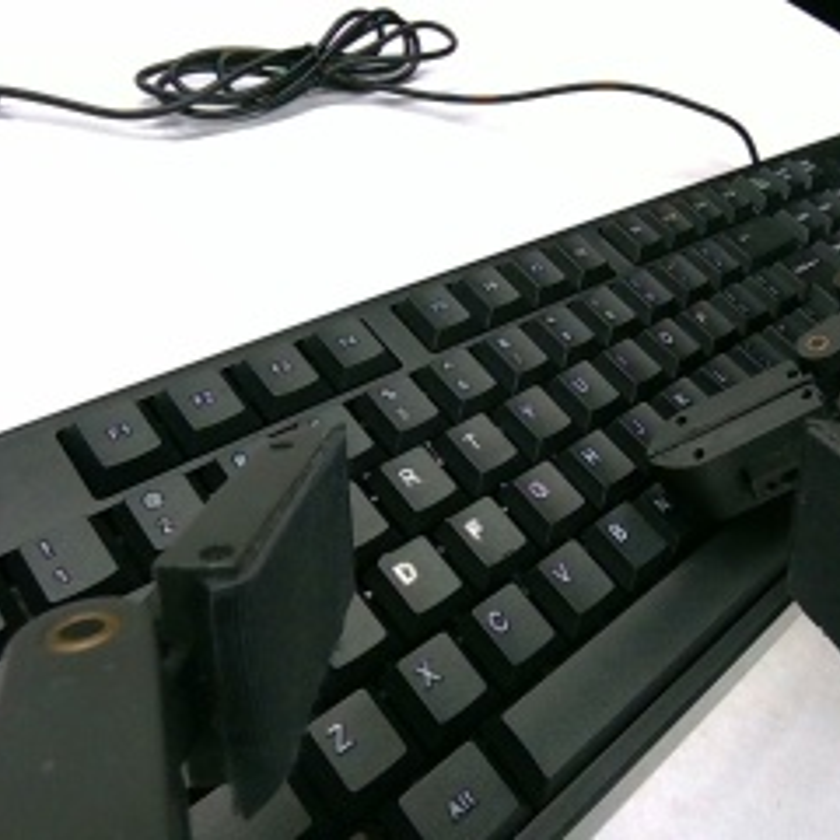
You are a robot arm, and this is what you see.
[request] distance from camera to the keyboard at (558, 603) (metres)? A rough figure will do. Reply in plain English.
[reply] Relative to the camera, the keyboard at (558, 603) sits at a depth of 0.16 metres.
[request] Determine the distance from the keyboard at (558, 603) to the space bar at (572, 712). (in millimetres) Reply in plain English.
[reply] The actual distance between the keyboard at (558, 603) and the space bar at (572, 712) is close to 23 millimetres.
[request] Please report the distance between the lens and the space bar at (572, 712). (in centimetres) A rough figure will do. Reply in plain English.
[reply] The space bar at (572, 712) lies at roughly 15 centimetres from the camera.
